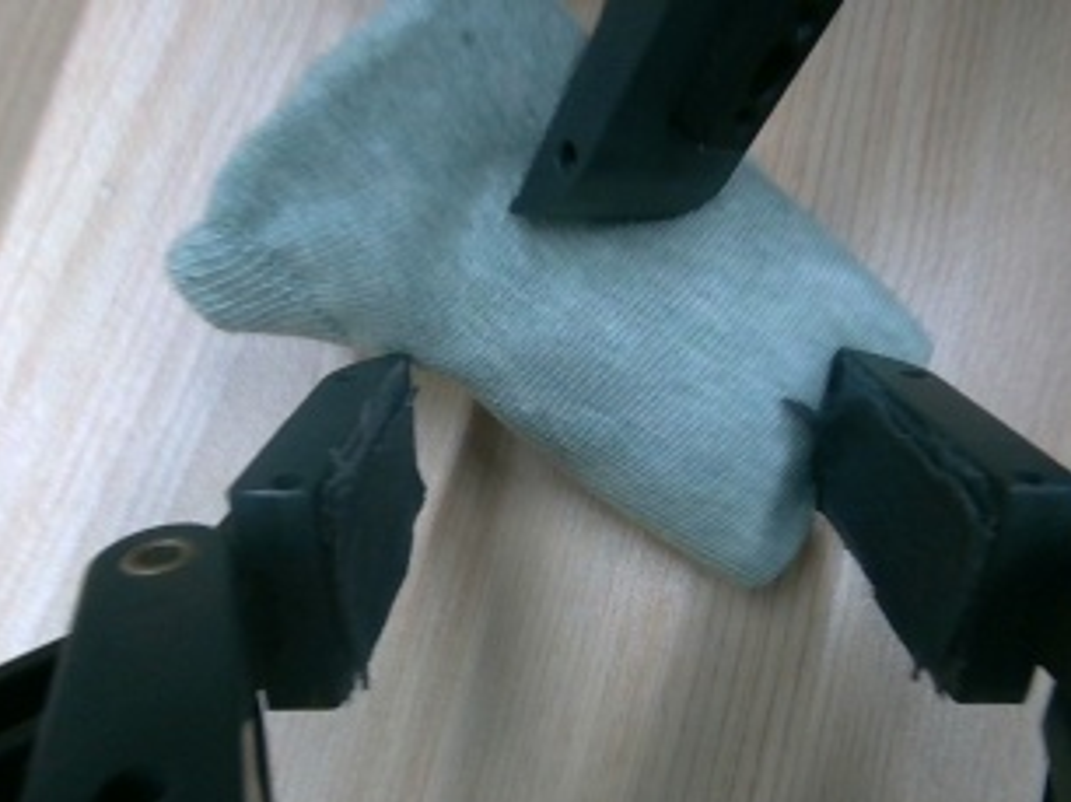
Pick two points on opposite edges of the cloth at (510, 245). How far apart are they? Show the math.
Physical size ≈ 7.3 cm
Edges: (289, 101), (811, 441)
Size in pixels = √((811 - 289)² + (441 - 101)²) = 623 px
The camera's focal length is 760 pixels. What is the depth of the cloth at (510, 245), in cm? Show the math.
Depth = focal length · physical size / size in pixels = 760 · 7.3 / 623 = 8.9 cm
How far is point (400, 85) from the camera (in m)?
0.092
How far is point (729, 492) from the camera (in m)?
0.099
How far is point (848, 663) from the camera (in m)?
0.108
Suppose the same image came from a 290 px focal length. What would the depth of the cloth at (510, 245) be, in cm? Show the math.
Depth = focal length · physical size / size in pixels = 290 · 7.3 / 623 = 3.4 cm
